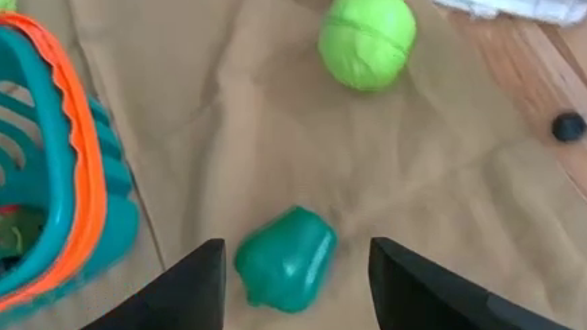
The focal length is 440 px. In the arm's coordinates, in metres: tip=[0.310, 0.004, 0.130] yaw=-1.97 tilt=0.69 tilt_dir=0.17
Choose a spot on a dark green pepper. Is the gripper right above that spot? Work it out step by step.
Dark green pepper: at (286, 261)
Spot straight below the gripper: (385, 267)
Gap right in the picture ~ -0.042 m
Gap up in the picture ~ 0.002 m
Picture right, in the arm's axes = (cos(yaw), sin(yaw)) = (cos(-1.97), sin(-1.97)) = (-0.389, -0.921)
Picture up, in the arm's axes = (-sin(yaw), cos(yaw)) = (0.921, -0.389)
Move = gap right * picture right + gap up * picture up = -0.042 * (-0.389, -0.921) + 0.002 * (0.921, -0.389) = (0.018, 0.038) m
New position = tip + move = (0.310, 0.004) + (0.018, 0.038) = (0.328, 0.042) m
Distance to move = sqrt(0.018**2 + 0.038**2) = 0.042 m
Lined up (within 0.02 m)? 0.042 >= 0.02, so no
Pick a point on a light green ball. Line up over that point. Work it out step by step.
Light green ball: at (366, 37)
Spot straight below the gripper: (385, 267)
Gap right in the picture ~ 0.002 m
Gap up in the picture ~ 0.113 m
Picture right, in the arm's axes = (cos(yaw), sin(yaw)) = (cos(-1.97), sin(-1.97)) = (-0.389, -0.921)
Picture up, in the arm's axes = (-sin(yaw), cos(yaw)) = (0.921, -0.389)
Move = gap right * picture right + gap up * picture up = 0.002 * (-0.389, -0.921) + 0.113 * (0.921, -0.389) = (0.103, -0.046) m
New position = tip + move = (0.310, 0.004) + (0.103, -0.046) = (0.413, -0.042) m
Distance to move = sqrt(0.103**2 + (-0.046)**2) = 0.113 m
Lined up before the move (within 0.02 m)? 0.113 >= 0.02, so no
